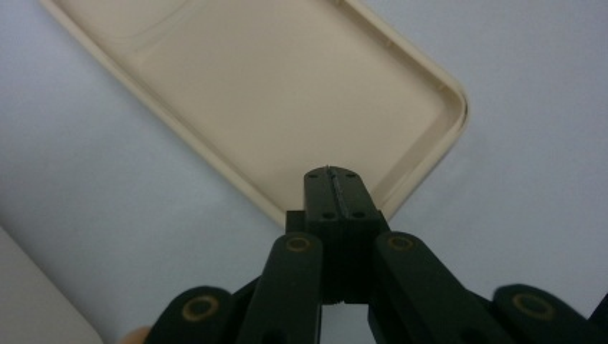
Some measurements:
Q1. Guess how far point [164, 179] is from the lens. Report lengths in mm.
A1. Estimated at 118mm.

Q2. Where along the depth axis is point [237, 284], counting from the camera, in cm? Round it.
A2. Estimated at 11cm.

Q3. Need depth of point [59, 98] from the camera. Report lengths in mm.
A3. Around 120mm.

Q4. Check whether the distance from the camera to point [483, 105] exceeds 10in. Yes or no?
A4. No.

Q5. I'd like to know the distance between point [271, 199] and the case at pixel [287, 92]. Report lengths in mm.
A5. approx 43mm

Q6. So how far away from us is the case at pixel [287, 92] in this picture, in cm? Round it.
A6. It's roughly 12cm from the lens.

